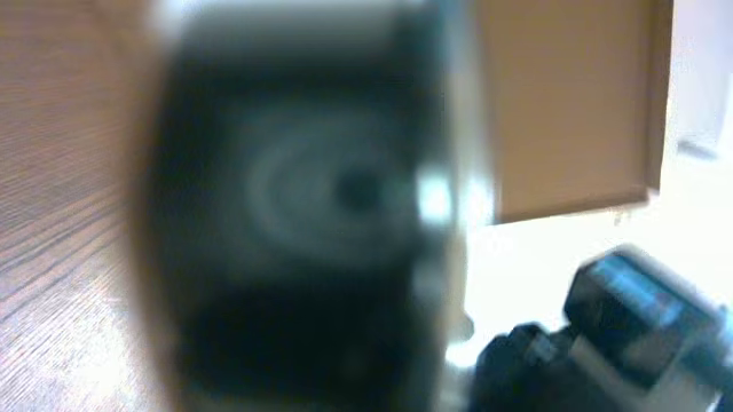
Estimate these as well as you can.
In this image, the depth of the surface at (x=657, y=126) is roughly 31.9 inches.
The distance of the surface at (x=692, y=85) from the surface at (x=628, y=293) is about 124.1 inches.
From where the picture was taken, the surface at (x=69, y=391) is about 8.3 inches away.
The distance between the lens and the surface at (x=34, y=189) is 8.5 inches.
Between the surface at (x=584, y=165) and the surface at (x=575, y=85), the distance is 7.6 inches.
